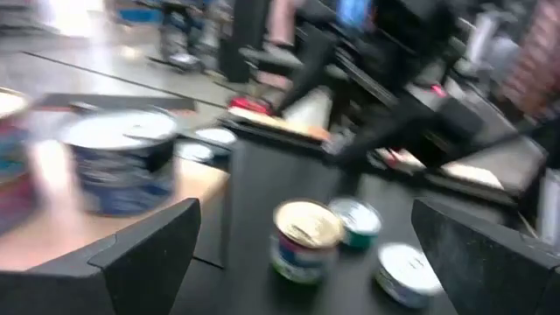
<question>how far ahead of the gripper tips is the can near 306,237 along its axis
No need to be exact.</question>
<answer>0.19 meters.</answer>
<question>Advance the TCP 0.4 meters along its approach direction: would it remain short of the tin near 360,217? Answer yes or no.</question>
<answer>No.</answer>
<question>sideways + vertical offset from gripper axis to the tin near 360,217
No need to be exact.</question>
<answer>Right by 0.12 meters and down by 0.19 meters.</answer>
<question>The can near 306,237 relative to the end effector axis, up/down, as seen from the wrist camera? No need to be exact.</question>
<answer>Down by 0.15 meters.</answer>
